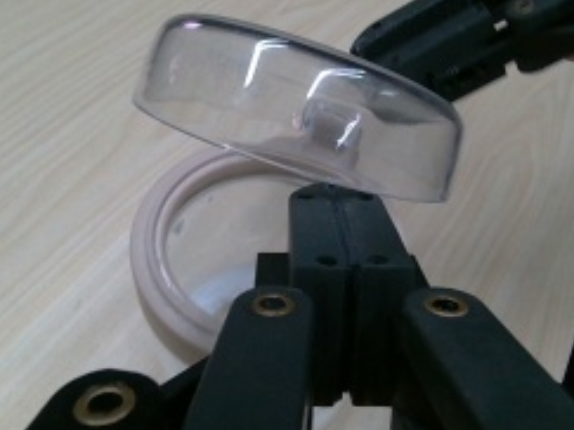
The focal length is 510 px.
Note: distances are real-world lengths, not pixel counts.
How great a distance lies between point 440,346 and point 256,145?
0.172ft

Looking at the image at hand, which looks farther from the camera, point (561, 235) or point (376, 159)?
point (561, 235)

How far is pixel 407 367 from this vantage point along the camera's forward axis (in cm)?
7.6

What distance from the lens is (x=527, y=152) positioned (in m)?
0.318

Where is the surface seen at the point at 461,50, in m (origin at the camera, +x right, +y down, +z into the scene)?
(0.051, -0.048, 0.151)

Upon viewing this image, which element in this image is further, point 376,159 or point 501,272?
point 501,272

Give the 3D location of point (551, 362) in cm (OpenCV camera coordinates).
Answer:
(12.2, 6.8, 23.2)

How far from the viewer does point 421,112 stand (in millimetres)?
106

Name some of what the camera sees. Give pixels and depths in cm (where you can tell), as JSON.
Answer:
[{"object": "clear lid", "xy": [296, 105]}, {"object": "jar", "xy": [190, 251], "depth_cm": 15.4}]

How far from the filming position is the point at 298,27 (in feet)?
1.257

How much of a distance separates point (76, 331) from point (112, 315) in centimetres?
1.6

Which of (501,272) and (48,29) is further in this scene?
(48,29)

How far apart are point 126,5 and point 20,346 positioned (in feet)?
0.874

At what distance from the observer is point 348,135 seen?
10.0 cm

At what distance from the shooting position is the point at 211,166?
0.165m

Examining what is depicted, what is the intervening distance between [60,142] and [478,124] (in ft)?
0.839

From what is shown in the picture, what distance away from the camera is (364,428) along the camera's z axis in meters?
0.209

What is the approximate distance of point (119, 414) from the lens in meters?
0.058
